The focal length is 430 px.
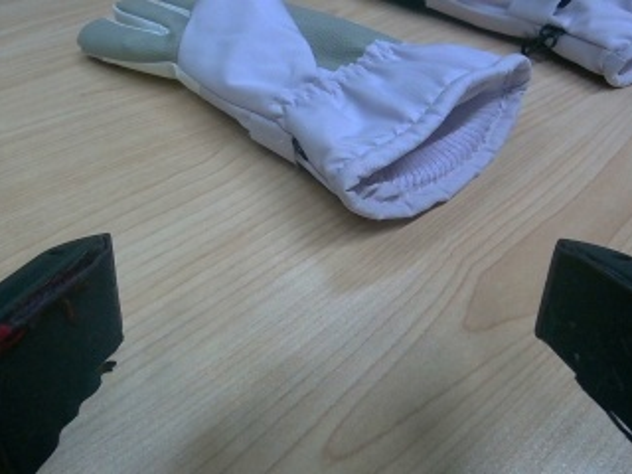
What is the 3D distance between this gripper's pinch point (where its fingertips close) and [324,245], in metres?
0.046

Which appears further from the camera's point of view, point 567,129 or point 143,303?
point 567,129

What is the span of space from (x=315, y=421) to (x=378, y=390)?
2.0 centimetres

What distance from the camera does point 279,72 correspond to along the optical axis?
182 millimetres

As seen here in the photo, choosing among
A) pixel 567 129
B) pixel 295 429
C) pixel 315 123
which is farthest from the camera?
pixel 567 129

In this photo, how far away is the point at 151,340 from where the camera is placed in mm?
130

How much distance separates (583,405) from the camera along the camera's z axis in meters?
0.122

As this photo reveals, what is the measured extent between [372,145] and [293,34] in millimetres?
76

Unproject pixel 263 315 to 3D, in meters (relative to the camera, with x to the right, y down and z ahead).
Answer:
(-0.017, 0.025, 0.138)

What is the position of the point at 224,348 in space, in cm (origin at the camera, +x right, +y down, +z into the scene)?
(-2.8, 3.4, 12.9)

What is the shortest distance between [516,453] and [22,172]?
0.214m

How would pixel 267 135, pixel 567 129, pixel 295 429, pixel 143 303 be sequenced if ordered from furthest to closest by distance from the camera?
pixel 567 129 → pixel 267 135 → pixel 143 303 → pixel 295 429

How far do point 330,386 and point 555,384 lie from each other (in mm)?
64

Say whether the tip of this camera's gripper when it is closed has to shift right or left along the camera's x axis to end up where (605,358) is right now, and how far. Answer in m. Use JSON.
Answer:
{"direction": "right", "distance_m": 0.046}

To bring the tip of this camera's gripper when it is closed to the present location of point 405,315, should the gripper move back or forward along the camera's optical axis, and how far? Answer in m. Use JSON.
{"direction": "forward", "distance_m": 0.027}

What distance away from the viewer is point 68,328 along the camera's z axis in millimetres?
69

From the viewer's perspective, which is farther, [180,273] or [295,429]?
[180,273]

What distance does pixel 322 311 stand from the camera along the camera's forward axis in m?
0.140

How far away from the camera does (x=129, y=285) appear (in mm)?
144

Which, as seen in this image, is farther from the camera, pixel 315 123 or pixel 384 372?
pixel 315 123

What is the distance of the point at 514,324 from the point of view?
13.9 cm

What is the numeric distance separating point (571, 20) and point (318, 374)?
0.241m

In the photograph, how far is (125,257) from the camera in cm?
15.2

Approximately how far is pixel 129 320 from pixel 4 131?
146 mm

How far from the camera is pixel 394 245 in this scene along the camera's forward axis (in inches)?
6.31

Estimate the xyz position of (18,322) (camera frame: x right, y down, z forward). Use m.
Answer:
(-0.042, 0.012, 0.058)

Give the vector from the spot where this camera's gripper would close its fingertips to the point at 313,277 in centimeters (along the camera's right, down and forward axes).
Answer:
(-0.4, 0.8, 3.6)
